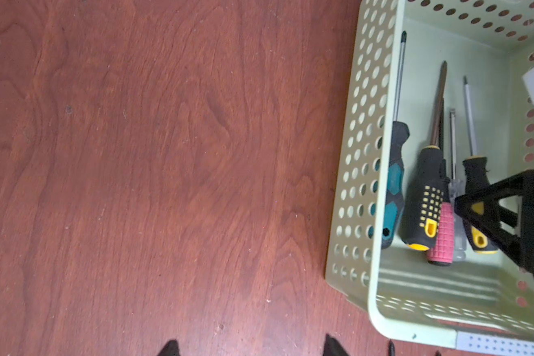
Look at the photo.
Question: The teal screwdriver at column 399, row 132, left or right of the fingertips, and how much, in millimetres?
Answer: Right: 131 millimetres

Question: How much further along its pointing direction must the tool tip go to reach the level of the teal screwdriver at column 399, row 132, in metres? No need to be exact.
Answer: 0.18 metres

